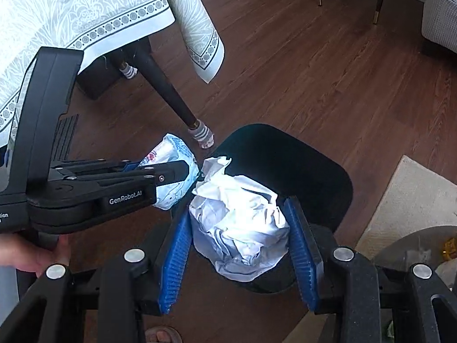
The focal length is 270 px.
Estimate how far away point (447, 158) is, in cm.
61.4
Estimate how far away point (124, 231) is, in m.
0.66
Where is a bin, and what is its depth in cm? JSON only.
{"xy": [283, 144], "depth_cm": 44.9}
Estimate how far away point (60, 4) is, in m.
0.29
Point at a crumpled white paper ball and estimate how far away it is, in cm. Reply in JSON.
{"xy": [239, 227], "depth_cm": 10.0}
